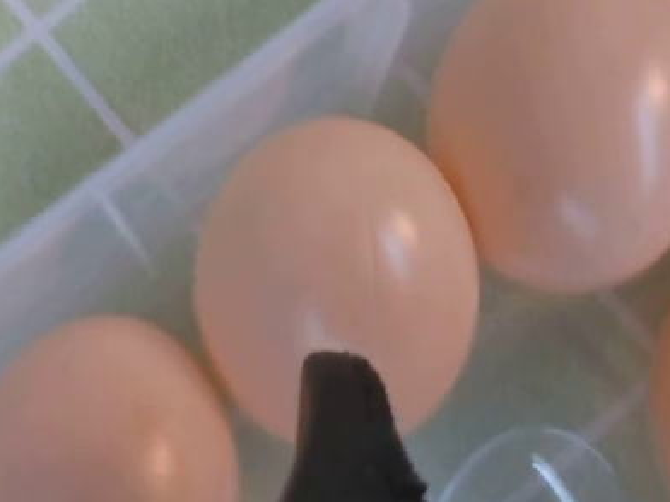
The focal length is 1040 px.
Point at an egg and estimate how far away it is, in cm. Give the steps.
Location: (335, 272)
Opposite edges: (194, 287), (477, 266)
Size in pixels = sqrt((477 - 194)^2 + (287 - 266)^2) = 284 px
Actual size ≈ 4.1 cm
Distance from the camera = focal length * actual size / size in pixels = 1040 * 4.1 / 284 = 15.0 cm
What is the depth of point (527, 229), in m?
0.150
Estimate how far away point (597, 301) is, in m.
0.181
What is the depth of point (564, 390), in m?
0.180
